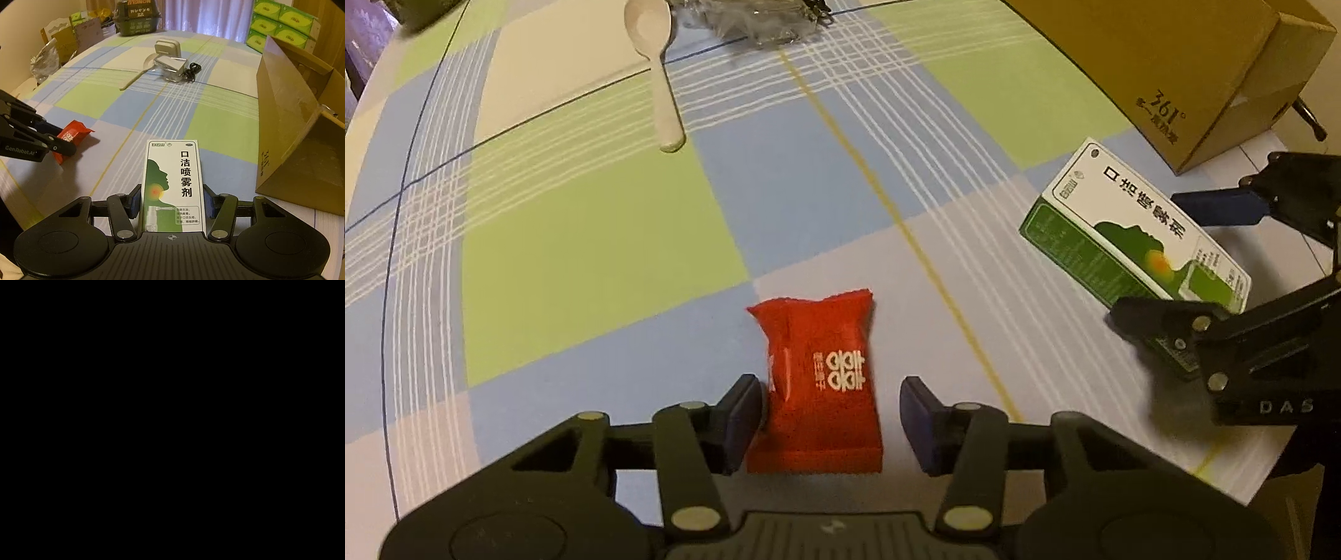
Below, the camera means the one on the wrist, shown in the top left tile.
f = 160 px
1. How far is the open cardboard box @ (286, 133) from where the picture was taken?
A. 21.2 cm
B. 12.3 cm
B
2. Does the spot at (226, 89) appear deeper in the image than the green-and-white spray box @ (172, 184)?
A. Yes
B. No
A
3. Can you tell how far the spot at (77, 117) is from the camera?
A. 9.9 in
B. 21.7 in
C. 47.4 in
A
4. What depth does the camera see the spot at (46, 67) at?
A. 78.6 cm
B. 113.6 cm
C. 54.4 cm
A
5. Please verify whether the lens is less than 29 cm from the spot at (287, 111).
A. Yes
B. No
A
